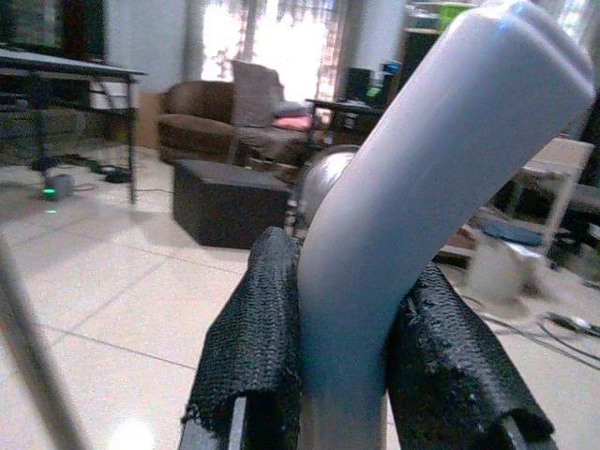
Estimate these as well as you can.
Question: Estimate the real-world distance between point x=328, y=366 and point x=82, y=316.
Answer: Roughly 1.133 m in a straight line.

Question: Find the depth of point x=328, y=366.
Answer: I'd estimate 0.071 m.

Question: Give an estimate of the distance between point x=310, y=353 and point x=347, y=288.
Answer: 0.015 m

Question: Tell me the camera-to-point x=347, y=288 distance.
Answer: 0.068 m.

